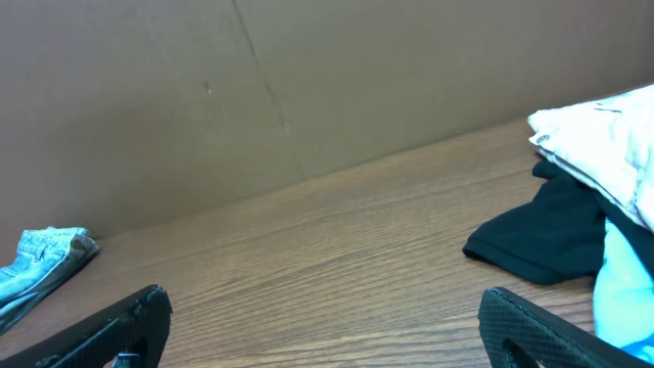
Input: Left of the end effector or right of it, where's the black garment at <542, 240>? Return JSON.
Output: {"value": "right"}
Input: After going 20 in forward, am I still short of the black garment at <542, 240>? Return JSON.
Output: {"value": false}
